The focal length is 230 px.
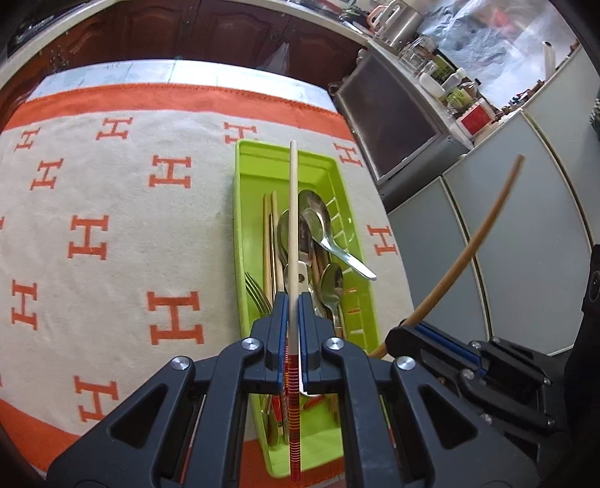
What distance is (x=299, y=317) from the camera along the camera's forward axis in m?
0.098

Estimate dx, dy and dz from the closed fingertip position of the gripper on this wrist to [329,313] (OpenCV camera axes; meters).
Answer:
(0.034, 0.039, 0.080)

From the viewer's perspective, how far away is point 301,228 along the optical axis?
0.747ft

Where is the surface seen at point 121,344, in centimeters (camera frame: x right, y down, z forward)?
(-14.0, 8.9, 13.3)

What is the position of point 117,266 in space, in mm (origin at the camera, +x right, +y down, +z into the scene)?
(-154, 26, 158)

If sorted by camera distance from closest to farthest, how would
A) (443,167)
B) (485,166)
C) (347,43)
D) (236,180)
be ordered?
(236,180)
(485,166)
(443,167)
(347,43)

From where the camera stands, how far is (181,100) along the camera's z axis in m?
0.262

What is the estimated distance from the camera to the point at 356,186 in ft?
1.067

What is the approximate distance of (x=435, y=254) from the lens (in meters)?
0.551

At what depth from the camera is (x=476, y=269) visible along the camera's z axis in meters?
0.438

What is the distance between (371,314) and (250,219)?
0.148 meters

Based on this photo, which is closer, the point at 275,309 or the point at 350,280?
the point at 275,309

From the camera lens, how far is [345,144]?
363 mm

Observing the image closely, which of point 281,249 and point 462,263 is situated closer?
point 462,263

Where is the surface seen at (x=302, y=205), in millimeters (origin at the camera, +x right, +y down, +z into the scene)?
(9, -32, 239)

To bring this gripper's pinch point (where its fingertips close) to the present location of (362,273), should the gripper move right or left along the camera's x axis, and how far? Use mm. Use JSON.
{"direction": "right", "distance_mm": 61}

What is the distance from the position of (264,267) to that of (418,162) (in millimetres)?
619

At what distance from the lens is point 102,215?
16.5 centimetres

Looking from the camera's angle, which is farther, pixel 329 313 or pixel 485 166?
pixel 485 166

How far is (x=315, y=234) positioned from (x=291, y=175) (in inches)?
3.55

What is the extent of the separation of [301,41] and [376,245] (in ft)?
3.054

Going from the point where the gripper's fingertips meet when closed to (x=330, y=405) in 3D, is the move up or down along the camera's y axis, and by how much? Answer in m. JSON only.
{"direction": "down", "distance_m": 0.129}

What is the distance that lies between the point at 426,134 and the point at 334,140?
0.421 m

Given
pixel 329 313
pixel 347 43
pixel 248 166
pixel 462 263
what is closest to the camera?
pixel 462 263

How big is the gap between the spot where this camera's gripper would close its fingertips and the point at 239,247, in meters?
0.058

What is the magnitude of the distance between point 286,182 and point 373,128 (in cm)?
67.3

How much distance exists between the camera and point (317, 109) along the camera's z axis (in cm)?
37.9
